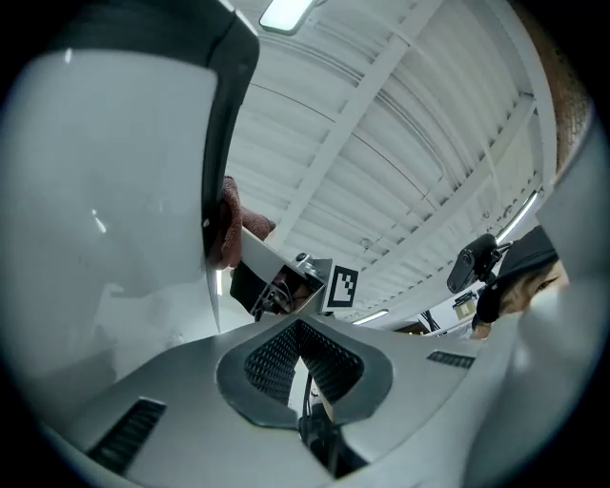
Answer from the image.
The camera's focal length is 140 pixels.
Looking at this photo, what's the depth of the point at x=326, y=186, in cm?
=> The depth is 121.3 centimeters.
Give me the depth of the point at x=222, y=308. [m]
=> It's about 2.680 meters away.
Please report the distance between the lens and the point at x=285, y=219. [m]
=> 1.444 meters, roughly.
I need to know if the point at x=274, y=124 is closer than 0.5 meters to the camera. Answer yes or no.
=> No
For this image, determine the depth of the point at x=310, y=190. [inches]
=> That's 44.8 inches.
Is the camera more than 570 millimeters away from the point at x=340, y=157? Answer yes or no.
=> Yes
